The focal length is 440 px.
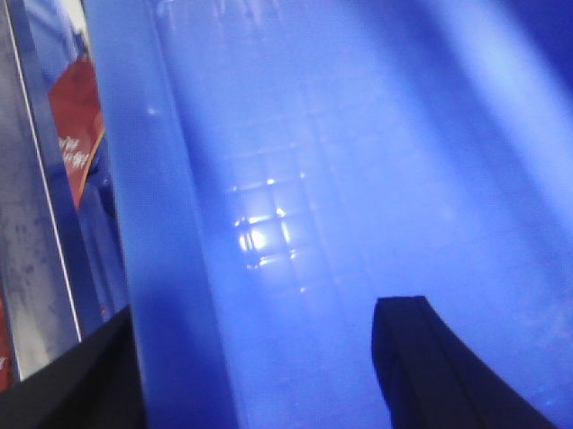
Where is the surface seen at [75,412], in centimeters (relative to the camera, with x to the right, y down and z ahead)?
(-3.4, 3.2, 7.2)

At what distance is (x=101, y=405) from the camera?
81 millimetres

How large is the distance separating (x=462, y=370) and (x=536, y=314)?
0.688ft

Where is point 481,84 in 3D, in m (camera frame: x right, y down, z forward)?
(0.134, -0.090, 0.308)

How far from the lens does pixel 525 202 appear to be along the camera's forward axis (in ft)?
0.929

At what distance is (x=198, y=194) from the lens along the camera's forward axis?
258mm

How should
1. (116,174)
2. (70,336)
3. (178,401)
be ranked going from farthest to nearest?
(70,336), (116,174), (178,401)

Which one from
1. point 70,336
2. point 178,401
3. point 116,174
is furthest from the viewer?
point 70,336

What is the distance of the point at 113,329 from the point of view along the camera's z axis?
0.095 m

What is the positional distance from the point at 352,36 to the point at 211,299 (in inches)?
9.99

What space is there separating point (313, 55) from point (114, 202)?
218 mm

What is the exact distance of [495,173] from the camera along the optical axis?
28.8cm

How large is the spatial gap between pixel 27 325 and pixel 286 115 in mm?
190

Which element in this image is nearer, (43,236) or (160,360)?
(160,360)

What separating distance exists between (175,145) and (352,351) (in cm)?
16.1

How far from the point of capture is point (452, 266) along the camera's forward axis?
0.263 metres

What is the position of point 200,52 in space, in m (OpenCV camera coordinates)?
(-0.057, -0.107, 0.289)

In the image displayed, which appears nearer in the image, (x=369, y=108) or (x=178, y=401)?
(x=178, y=401)

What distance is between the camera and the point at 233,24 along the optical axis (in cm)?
29.9

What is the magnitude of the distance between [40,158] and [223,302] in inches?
5.84

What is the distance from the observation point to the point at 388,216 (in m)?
0.267

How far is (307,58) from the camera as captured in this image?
0.974 ft

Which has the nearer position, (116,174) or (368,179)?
(116,174)
